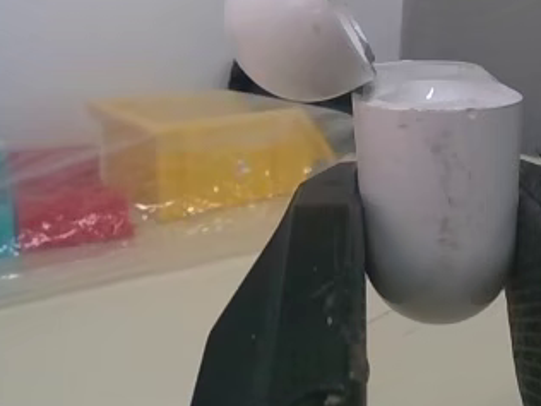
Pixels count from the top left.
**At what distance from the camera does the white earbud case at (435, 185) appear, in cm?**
7.5 centimeters

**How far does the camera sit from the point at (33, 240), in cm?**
45.5 centimeters

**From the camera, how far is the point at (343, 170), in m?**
0.092 meters

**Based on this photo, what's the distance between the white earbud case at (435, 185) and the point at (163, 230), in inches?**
16.5 inches

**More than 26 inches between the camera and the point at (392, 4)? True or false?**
True

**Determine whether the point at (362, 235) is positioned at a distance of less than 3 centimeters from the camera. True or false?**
False

